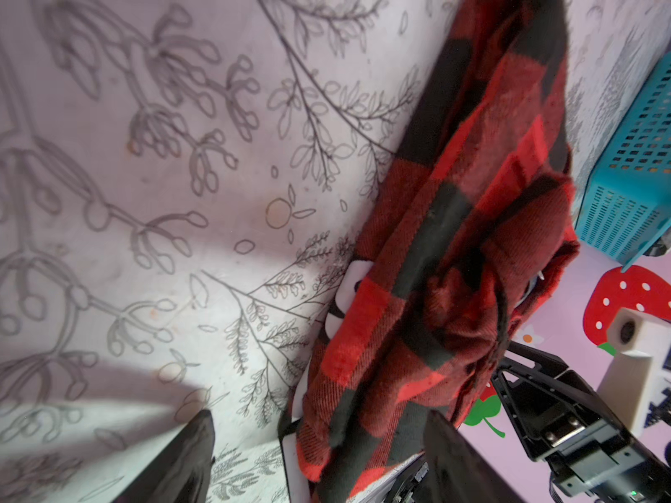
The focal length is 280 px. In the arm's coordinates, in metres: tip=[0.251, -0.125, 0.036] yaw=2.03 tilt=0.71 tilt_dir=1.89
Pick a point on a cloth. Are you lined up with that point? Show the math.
Cloth: at (467, 226)
Where the gripper would land if lowered straight down: (271, 366)
Gap right in the picture ≈ 0.071 m
Gap up in the picture ≈ 0.047 m
Picture right, in the arm's axes = (cos(yaw), sin(yaw)) = (cos(2.03), sin(2.03)) = (-0.443, 0.896)
Picture up, in the arm's axes = (-sin(yaw), cos(yaw)) = (-0.896, -0.443)
Move = gap right · picture right + gap up · picture up = 0.071 · (-0.443, 0.896) + 0.047 · (-0.896, -0.443) = (-0.074, 0.043) m
Goal = tip + move = (0.251, -0.125) + (-0.074, 0.043) = (0.177, -0.082) m
Length of the move = √((-0.074)² + 0.043²) = 0.086 m
Lined up (within 0.02 m)? 0.086 ≥ 0.02, so no
